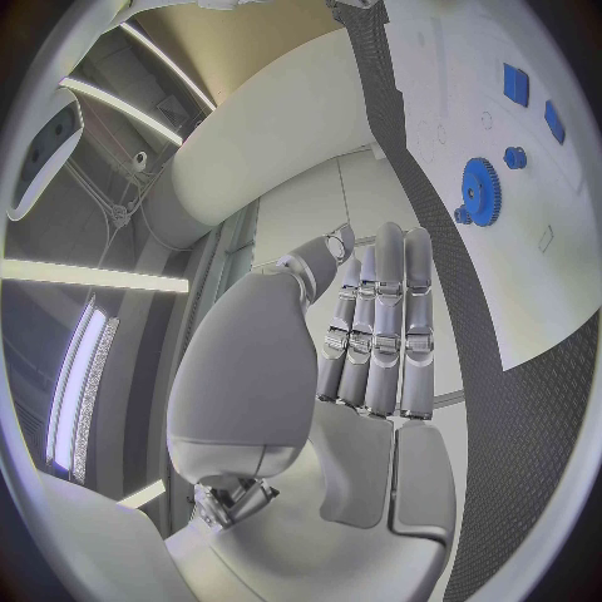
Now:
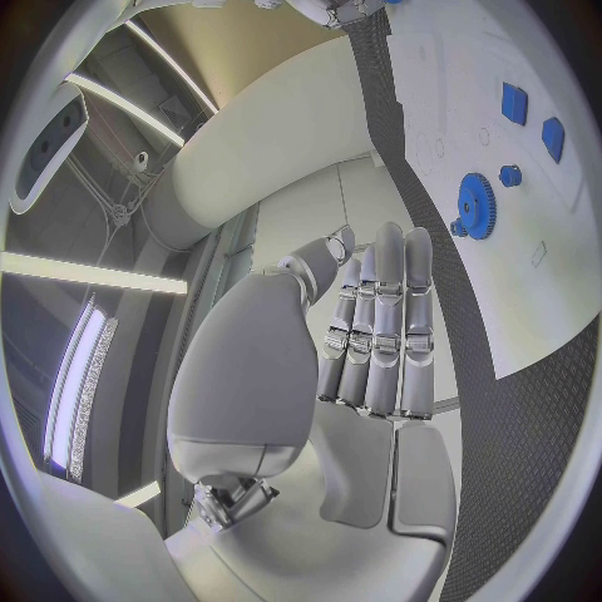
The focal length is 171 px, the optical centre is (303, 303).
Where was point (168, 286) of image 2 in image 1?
[170, 285]
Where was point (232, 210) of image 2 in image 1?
[232, 206]
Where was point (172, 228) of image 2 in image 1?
[172, 228]
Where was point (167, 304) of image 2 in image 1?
[169, 303]
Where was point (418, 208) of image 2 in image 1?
[420, 198]
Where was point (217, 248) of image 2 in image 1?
[218, 246]
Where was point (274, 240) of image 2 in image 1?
[274, 235]
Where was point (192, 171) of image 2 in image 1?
[191, 169]
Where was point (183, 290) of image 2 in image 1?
[185, 288]
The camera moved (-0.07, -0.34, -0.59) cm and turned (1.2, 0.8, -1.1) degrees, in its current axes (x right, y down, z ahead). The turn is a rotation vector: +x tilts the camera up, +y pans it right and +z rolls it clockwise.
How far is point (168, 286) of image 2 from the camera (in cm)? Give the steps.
In image 1: (170, 285)
Lens distortion: too large to triangulate
Depth ≈ 107.5 cm
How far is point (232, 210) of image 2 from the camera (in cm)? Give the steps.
In image 1: (232, 206)
Lens distortion: too large to triangulate
Depth ≈ 141.5 cm
